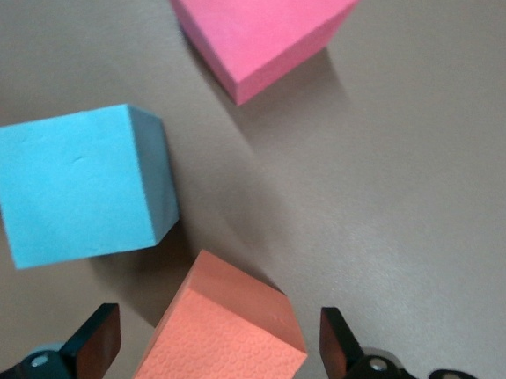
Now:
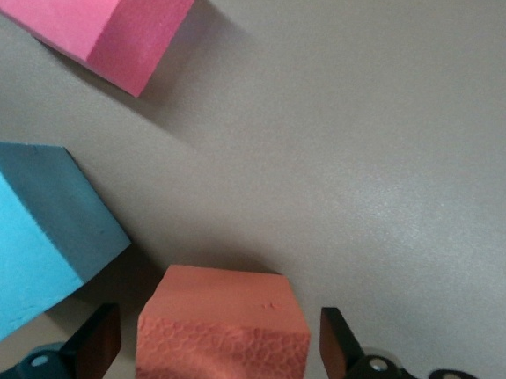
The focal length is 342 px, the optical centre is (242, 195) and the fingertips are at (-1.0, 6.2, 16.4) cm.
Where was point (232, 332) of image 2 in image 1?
[251, 329]
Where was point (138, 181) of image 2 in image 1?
[207, 172]
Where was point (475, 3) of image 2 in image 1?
out of view
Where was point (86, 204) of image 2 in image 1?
[164, 176]
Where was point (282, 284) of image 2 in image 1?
[287, 304]
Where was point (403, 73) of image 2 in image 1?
[452, 181]
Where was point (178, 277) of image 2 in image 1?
[209, 262]
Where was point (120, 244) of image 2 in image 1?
[174, 217]
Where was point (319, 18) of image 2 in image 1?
[408, 109]
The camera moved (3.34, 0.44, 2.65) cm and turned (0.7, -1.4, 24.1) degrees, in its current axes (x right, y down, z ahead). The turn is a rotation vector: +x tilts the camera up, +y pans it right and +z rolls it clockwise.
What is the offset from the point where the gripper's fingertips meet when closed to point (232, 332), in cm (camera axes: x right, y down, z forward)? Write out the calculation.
In image 1: (251, 329)
Lens distortion: small
With the camera's turn undone = (251, 329) rotated by (-0.7, 1.4, -24.1) degrees = (314, 317)
Shift in x = 314 - 232 = 82 px
Pixels from centre = 314 - 242 = 72 px
Depth = (focal length * move right - pixels from centre * move ahead) / shift = (342 * 3.34 - 72 * 2.65) / 82 = (1142.28 - 190.8) / 82 = 951.48 / 82 = 11.6 cm
Right of the camera = (x - centre x) * depth / focal length = (232 - 242) * 11.6 / 342 = -0.3 cm
Down from the camera = (y - centre y) * depth / focal length = (332 - 195) * 11.6 / 342 = 4.6 cm
From the fingertips = (right, down, depth) - fingertips = (-0.3, 4.6, 11.6) - (-1.0, 6.2, 16.4) = (0.7, -1.6, -4.8) cm
Would the fingertips close on that exact spot? no
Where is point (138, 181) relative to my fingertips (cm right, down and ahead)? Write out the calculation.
In image 1: (207, 172)
Lens distortion: small
With the camera's turn undone = (207, 172) rotated by (-0.7, 1.4, -24.1) degrees = (210, 191)
Shift in x = 210 - 138 = 72 px
Pixels from centre = 210 - 242 = -32 px
Depth = (focal length * move right - pixels from centre * move ahead) / shift = (342 * 3.34 - (-32) * 2.65) / 72 = (1142.28 - (-84.8)) / 72 = 1227.08 / 72 = 17.0 cm
Right of the camera = (x - centre x) * depth / focal length = (138 - 242) * 17.0 / 342 = -5.2 cm
Down from the camera = (y - centre y) * depth / focal length = (181 - 195) * 17.0 / 342 = -0.7 cm
From the fingertips = (right, down, depth) - fingertips = (-5.2, -0.7, 17.0) - (-1.0, 6.2, 16.4) = (-4.2, -6.9, 0.6) cm
Would the fingertips close on that exact spot? no
